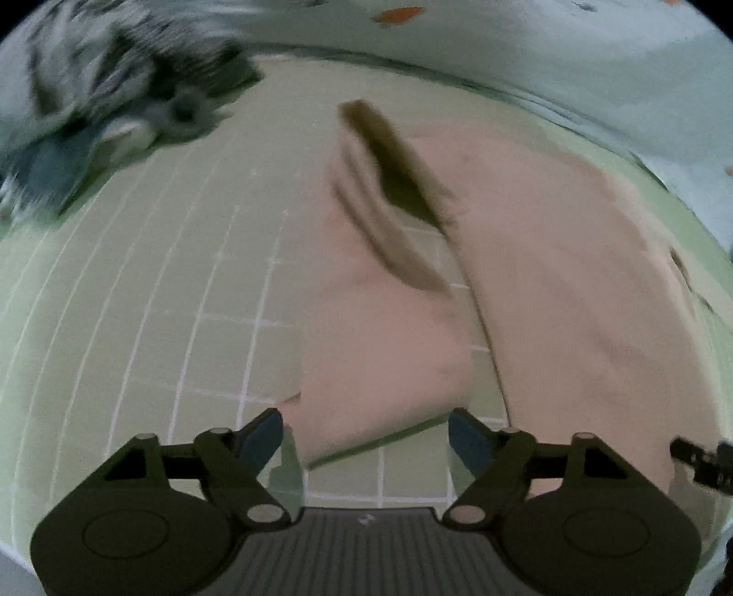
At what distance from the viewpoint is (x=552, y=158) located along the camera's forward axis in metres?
0.362

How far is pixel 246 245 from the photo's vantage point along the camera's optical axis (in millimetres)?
217

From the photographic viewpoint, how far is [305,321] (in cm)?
19.8

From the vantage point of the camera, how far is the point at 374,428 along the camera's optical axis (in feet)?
0.570

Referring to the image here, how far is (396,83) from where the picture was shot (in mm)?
398

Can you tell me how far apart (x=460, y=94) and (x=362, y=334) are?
0.458 meters

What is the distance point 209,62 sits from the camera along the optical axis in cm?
24.9

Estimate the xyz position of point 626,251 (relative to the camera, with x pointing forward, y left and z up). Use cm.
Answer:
(29.1, -29.2, 9.0)

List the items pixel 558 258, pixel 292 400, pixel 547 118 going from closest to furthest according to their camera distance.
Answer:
pixel 292 400 → pixel 558 258 → pixel 547 118

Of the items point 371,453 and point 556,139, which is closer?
point 371,453

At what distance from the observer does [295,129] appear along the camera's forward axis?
0.296m

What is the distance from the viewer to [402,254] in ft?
0.734

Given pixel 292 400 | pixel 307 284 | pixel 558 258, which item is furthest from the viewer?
pixel 558 258

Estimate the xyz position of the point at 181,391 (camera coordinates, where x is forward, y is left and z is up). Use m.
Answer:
(0.165, 0.102, -0.033)

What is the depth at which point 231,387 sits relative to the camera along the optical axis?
171 mm

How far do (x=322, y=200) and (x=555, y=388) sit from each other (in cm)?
22.0

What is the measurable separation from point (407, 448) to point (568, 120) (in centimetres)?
63.1

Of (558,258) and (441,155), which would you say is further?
(441,155)

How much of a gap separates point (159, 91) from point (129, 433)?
346mm

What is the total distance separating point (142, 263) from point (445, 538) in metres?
0.241

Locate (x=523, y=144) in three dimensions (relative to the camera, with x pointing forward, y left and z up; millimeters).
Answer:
(369, -210, 252)

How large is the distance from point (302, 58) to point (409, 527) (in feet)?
1.975
